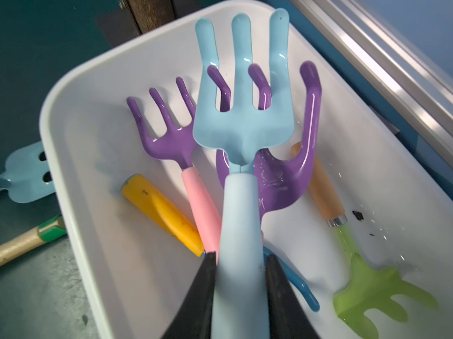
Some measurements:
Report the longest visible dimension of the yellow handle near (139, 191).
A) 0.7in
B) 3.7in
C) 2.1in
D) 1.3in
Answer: B
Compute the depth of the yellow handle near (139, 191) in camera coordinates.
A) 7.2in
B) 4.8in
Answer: A
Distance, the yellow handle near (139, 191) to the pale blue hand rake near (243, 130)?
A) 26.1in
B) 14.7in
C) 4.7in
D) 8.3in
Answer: C
